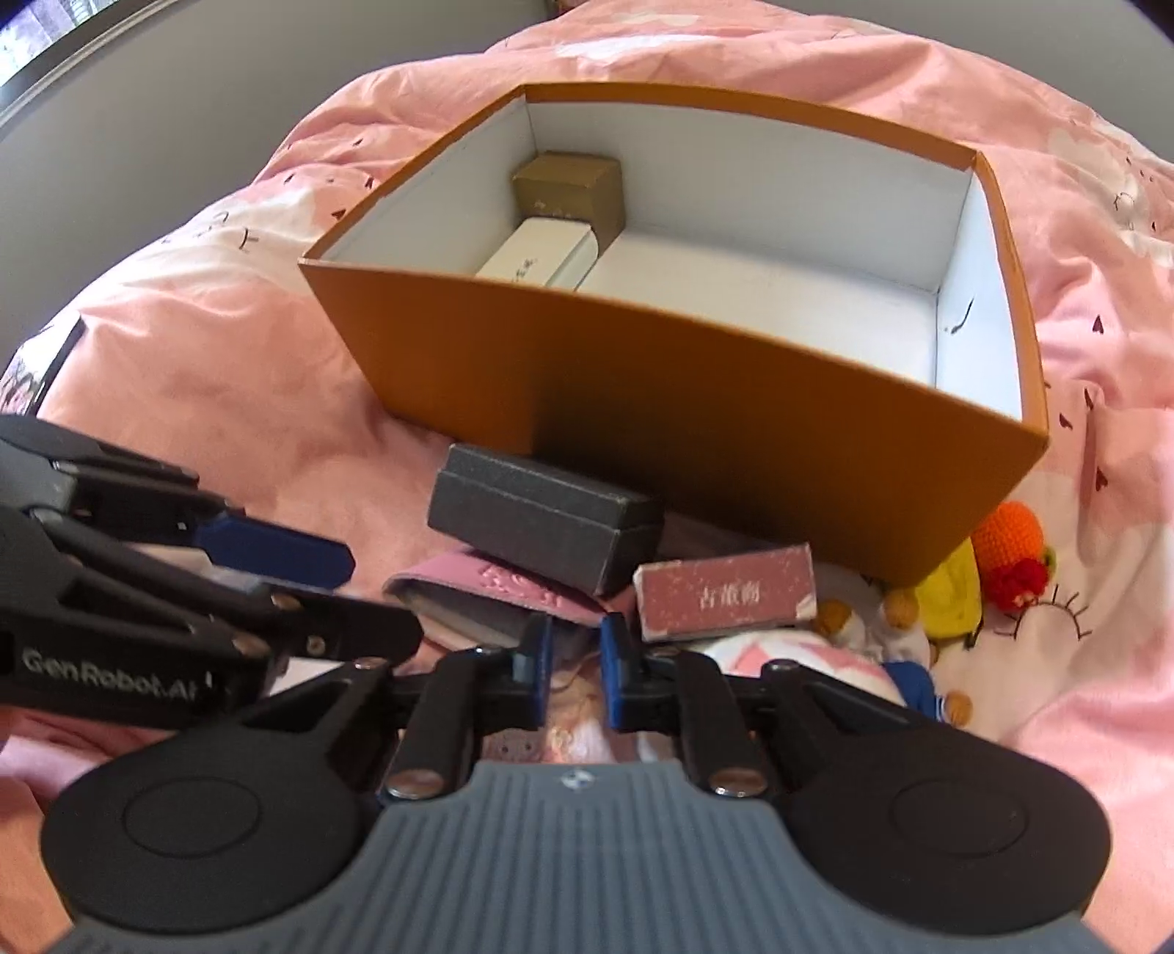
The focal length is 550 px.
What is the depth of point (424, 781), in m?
0.056
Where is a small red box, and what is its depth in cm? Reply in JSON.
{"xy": [748, 591], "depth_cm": 16.4}
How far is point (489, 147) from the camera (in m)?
0.294
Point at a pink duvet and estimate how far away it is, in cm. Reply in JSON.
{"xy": [210, 359], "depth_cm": 23.7}
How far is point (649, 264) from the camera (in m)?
0.337
